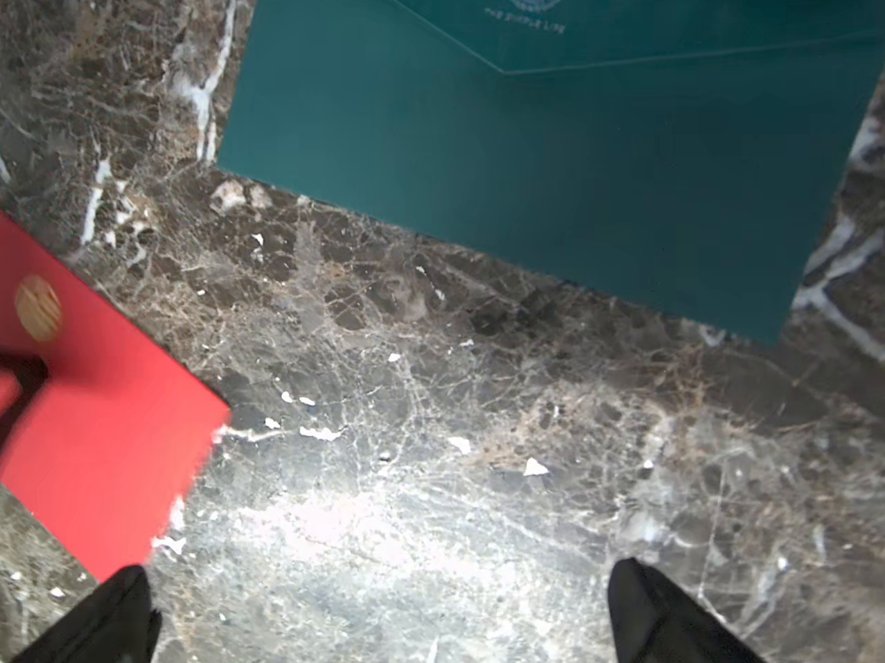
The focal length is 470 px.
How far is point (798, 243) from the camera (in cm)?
15.3
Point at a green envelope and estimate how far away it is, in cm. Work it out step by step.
Position in the image: (585, 142)
Opposite edges: (252, 22), (845, 163)
Size in pixels = √((845 - 252)² + (163 - 22)²) = 610 px
Real size ≈ 22.0 cm
Depth = focal length · real size / size in pixels = 470 · 22.0 / 610 = 17.0 cm
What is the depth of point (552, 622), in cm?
17.6
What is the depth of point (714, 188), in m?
0.16
